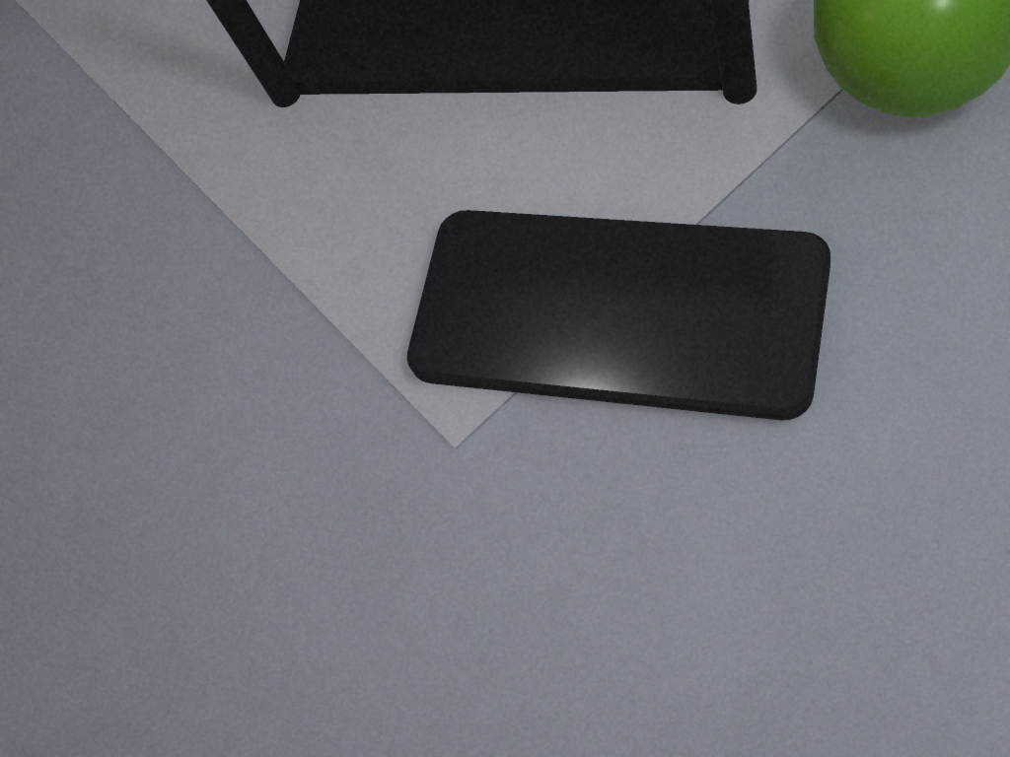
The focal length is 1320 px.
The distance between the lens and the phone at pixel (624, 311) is 50 centimetres.
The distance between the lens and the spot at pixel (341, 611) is 49 centimetres.
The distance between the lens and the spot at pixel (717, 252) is 50 centimetres.
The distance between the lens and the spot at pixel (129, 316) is 57 centimetres.
